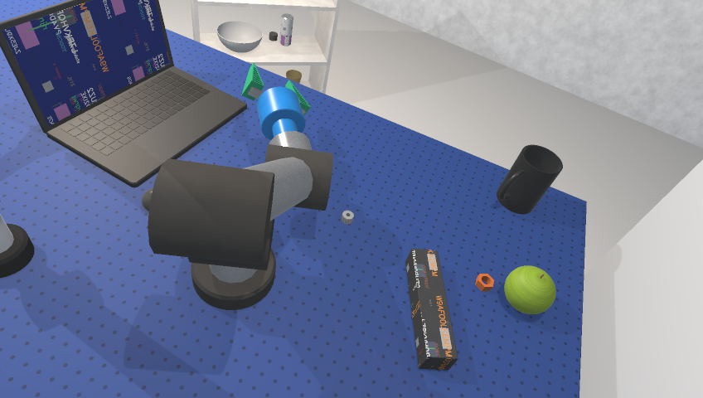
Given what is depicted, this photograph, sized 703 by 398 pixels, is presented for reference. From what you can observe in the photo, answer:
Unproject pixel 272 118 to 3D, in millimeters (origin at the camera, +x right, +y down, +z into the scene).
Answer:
(-132, -135, 745)

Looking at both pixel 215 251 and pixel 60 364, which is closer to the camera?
pixel 215 251

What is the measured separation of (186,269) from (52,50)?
440mm

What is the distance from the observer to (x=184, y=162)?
1.373 feet

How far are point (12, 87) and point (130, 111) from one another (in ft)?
0.769

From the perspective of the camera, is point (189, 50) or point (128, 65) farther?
point (189, 50)

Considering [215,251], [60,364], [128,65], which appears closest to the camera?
[215,251]

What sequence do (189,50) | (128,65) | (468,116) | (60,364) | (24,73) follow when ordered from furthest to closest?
(468,116)
(189,50)
(128,65)
(24,73)
(60,364)

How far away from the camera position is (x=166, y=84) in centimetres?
93.0

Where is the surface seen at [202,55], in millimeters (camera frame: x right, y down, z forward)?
(-351, -337, 1050)

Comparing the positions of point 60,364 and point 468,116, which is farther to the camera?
point 468,116

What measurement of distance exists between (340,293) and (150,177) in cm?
38.5

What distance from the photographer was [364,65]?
2620 millimetres

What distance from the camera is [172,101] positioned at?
0.898m

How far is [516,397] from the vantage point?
625mm

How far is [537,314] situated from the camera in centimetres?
72.7

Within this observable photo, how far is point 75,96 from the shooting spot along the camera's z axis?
2.639 feet

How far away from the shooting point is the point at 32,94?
737 mm

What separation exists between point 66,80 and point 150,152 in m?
0.188

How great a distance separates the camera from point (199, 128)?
2.819ft

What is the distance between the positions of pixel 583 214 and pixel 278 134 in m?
0.644

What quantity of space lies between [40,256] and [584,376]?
98.4cm

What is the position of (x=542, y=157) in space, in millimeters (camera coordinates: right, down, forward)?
(372, -80, 868)
